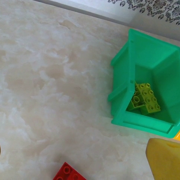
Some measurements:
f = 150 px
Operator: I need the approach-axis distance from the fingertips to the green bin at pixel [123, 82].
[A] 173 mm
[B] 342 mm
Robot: [A]
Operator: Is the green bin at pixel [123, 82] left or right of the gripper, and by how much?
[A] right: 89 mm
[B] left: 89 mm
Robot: [A]
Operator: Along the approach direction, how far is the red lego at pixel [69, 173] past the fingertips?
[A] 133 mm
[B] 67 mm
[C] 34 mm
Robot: [B]
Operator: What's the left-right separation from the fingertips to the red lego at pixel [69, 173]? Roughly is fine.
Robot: Left: 5 mm.
